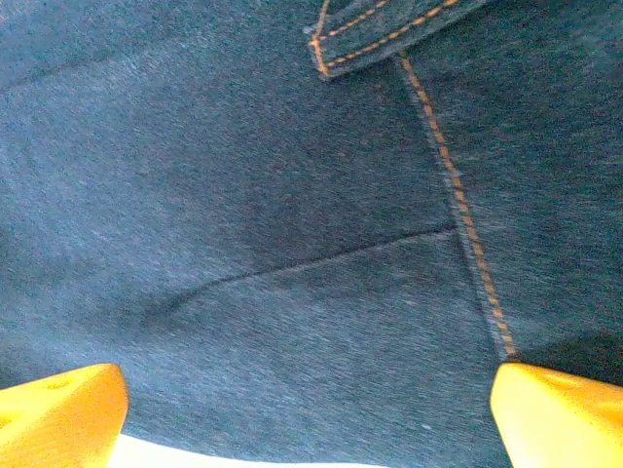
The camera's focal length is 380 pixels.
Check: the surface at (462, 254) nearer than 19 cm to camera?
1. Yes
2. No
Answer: 1
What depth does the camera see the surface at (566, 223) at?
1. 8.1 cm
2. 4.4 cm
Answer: 1
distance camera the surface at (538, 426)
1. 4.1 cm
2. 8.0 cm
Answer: 2
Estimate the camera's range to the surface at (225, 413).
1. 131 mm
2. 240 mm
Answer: 1
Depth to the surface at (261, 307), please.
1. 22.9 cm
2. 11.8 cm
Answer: 2
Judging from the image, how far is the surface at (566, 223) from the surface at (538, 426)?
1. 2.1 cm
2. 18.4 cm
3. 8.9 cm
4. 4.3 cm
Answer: 4
